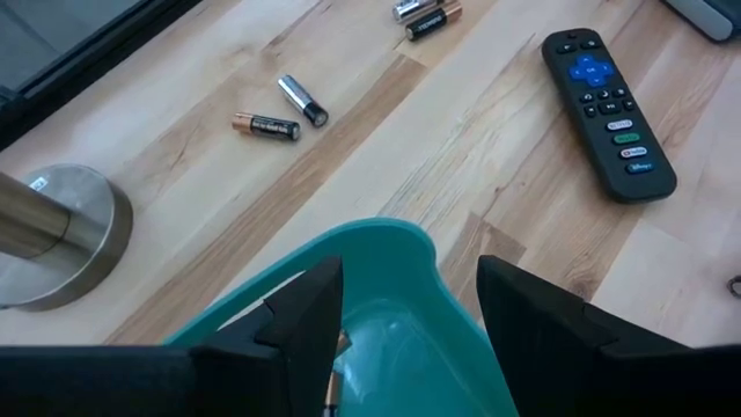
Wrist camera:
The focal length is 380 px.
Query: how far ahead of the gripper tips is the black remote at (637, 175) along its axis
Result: 12.0 cm
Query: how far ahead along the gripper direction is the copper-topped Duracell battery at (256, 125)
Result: 17.8 cm
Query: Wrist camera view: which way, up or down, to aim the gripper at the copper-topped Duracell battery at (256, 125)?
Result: up
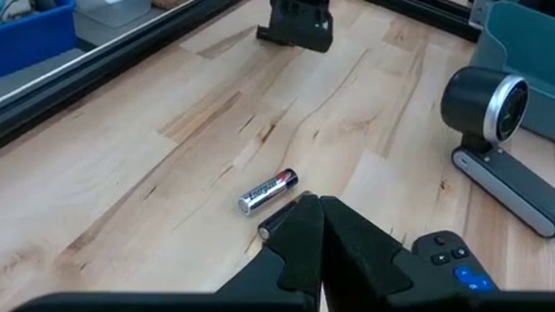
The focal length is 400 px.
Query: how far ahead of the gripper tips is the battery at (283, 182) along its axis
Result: 17.3 cm
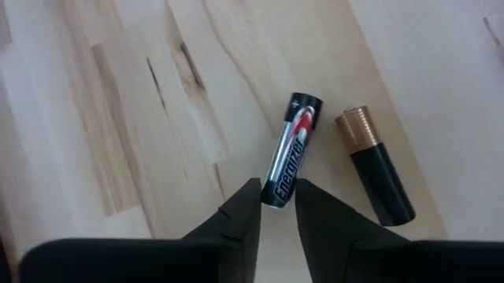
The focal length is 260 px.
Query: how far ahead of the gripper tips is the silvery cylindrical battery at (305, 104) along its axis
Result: 0.8 cm
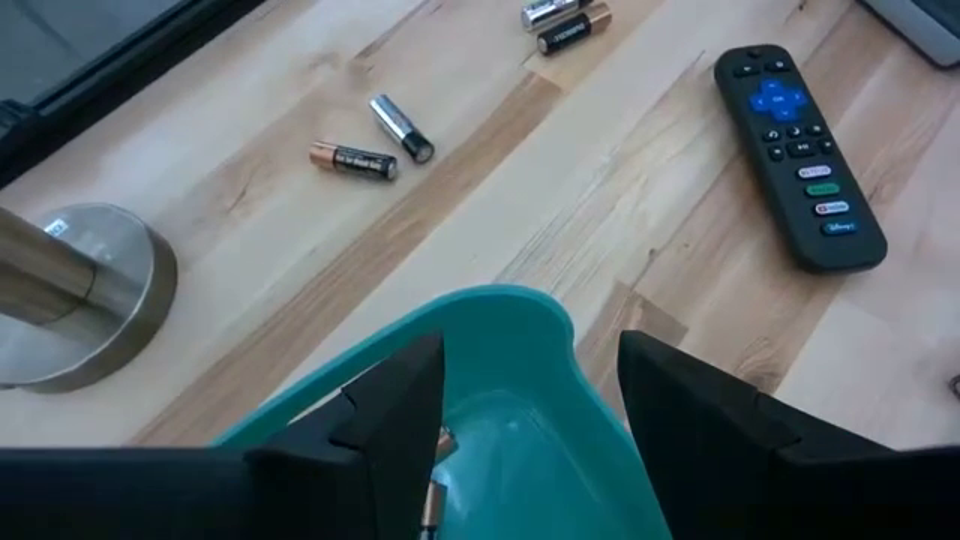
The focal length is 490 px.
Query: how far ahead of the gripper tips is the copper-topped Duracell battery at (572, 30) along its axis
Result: 23.5 cm
